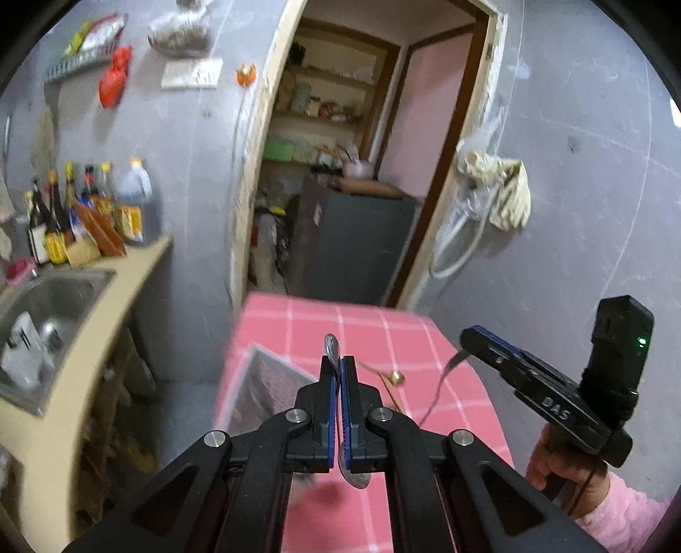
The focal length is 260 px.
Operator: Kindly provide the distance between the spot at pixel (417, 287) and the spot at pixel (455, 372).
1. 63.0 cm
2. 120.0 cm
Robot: 1
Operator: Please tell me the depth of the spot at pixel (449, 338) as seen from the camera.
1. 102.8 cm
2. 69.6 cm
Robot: 1
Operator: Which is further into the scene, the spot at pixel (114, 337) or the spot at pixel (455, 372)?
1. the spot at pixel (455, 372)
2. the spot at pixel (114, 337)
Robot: 1
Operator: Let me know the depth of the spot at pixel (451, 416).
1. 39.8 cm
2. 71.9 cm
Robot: 1
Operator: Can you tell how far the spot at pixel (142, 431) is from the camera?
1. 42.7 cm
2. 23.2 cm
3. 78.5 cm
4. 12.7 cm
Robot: 3
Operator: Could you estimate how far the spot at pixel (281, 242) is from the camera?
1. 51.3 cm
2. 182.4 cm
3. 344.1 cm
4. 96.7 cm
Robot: 2
